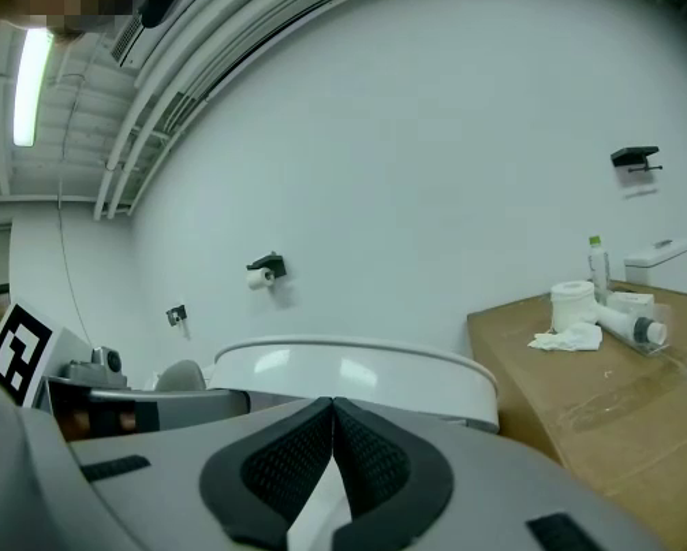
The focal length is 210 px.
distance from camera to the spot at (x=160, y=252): 1.515 m.
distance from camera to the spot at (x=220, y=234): 1.141 m.
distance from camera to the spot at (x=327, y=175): 0.862 m.
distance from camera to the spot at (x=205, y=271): 1.226 m.
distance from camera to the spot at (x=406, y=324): 0.770 m.
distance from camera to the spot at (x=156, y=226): 1.541 m.
